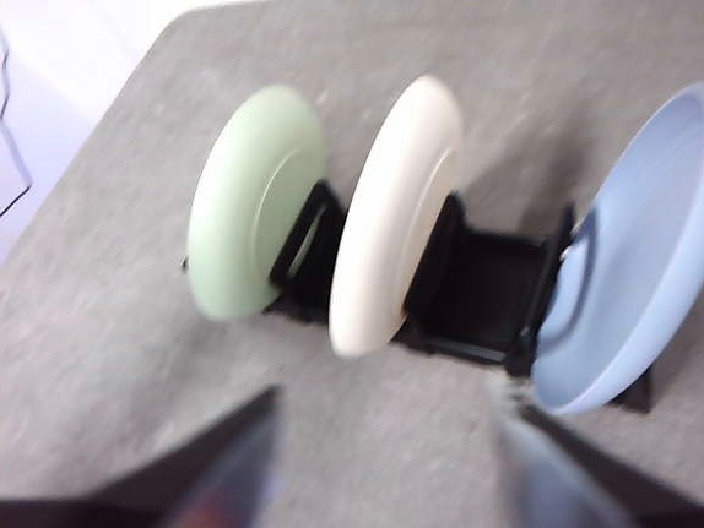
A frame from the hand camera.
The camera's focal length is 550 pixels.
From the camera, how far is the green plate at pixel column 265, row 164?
41.3 cm
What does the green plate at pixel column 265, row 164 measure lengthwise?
19.1 cm
